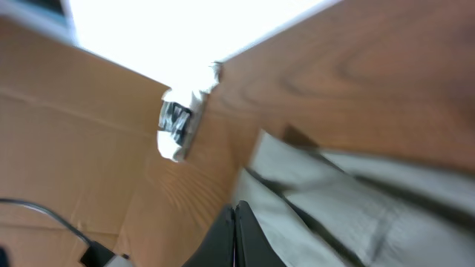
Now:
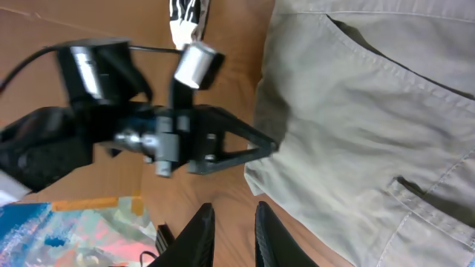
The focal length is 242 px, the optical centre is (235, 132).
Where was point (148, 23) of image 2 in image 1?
[147, 116]
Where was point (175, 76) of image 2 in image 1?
out of view
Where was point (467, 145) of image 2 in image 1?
out of view
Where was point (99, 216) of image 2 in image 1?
out of view
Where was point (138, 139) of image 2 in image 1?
out of view
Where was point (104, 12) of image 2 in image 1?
[107, 104]
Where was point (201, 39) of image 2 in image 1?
[183, 159]
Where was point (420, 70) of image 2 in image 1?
out of view
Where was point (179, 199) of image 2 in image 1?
out of view
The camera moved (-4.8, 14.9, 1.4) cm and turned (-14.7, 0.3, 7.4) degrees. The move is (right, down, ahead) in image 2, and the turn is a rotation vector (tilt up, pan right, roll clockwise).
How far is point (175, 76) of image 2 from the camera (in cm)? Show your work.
Same point in image 1: out of view, so can't triangulate
Depth by eye ≈ 22.5 cm
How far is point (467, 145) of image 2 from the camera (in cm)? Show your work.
Same point in image 1: out of view, so can't triangulate
Depth by eye ≈ 13.2 cm
